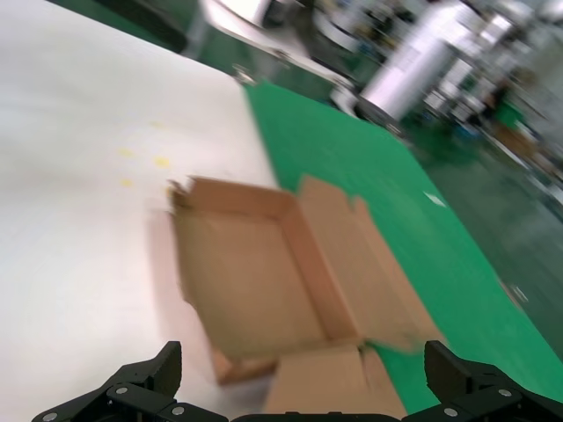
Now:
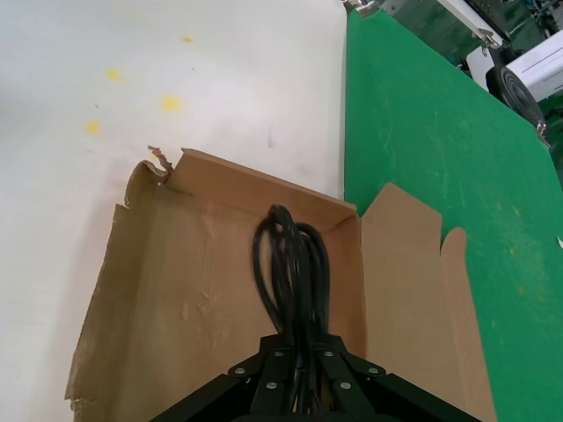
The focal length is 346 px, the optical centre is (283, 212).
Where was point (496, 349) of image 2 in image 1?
[407, 261]
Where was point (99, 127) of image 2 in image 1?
[129, 182]
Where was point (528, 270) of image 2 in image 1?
[412, 215]
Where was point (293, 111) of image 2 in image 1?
[232, 152]
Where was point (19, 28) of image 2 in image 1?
[64, 137]
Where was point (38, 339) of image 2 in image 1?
[147, 295]
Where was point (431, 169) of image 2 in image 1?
[330, 168]
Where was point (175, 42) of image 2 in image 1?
[149, 126]
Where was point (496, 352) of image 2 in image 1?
[407, 263]
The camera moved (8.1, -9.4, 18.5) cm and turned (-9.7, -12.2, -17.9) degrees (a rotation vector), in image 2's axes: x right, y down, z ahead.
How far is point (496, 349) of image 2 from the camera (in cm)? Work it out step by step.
Same point in image 1: (407, 261)
Lens distortion: small
Corrected for the turn = (407, 261) rotated by (9.7, 12.2, 17.9) degrees = (479, 255)
Disparity in y = 255 - 349 = -94 px
Pixels from centre = 255 - 212 = 43 px
Depth = (focal length * move down - pixels from centre * move ahead) / disparity = (346 * (-9.4) - 43 * 18.5) / (-94) = (-3252.4 - 795.5) / (-94) = -4047.9 / (-94) = 43.1 cm
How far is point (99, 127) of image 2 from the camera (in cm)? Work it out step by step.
Same point in image 1: (129, 182)
Lens distortion: small
Corrected for the turn = (129, 182) rotated by (9.7, 12.2, 17.9) degrees = (230, 92)
Disparity in x = 230 - 99 = 131 px
Pixels from centre = 230 - 283 = -53 px
Depth = (focal length * move right - pixels from centre * move ahead) / disparity = (346 * 8.1 - (-53) * 18.5) / 131 = (2802.6 - (-980.5)) / 131 = 3783.1 / 131 = 28.9 cm
